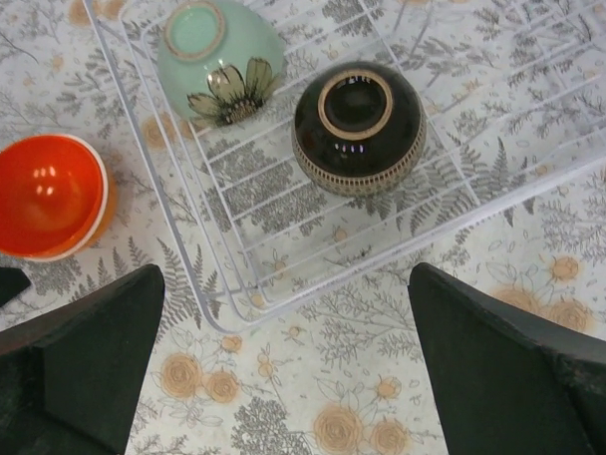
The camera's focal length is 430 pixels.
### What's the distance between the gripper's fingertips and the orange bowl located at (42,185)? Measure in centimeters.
The gap is 34.5 cm.

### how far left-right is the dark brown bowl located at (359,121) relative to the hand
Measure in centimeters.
About 5.1 cm right, I think.

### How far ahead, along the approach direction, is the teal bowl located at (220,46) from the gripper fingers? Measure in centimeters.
Looks like 24.7 cm.

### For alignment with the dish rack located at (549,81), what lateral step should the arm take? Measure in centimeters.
For the dish rack located at (549,81): 22.9 cm right.

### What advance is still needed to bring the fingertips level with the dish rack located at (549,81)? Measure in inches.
About 9.9 in.

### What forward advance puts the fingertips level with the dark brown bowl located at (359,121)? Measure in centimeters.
17.0 cm along the approach axis.

